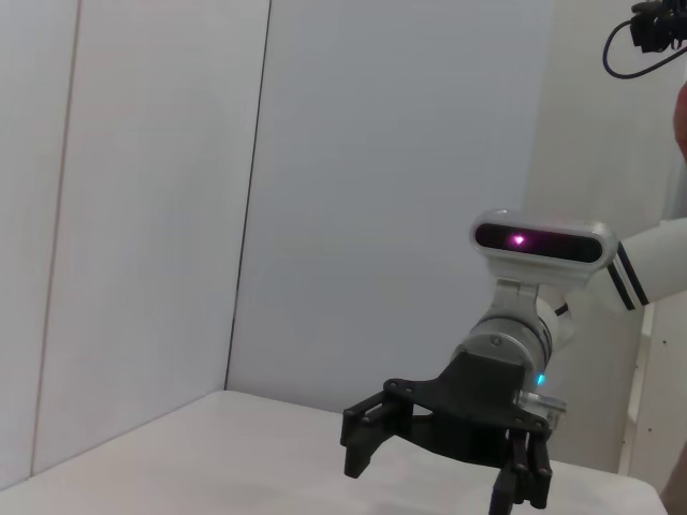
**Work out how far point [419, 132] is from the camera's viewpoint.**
About 867 millimetres.

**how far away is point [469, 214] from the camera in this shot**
About 854 millimetres.

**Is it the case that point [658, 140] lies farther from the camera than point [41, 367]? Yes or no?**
Yes.

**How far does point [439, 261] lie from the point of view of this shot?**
About 865 millimetres.

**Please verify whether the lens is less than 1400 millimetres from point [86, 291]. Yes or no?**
Yes.

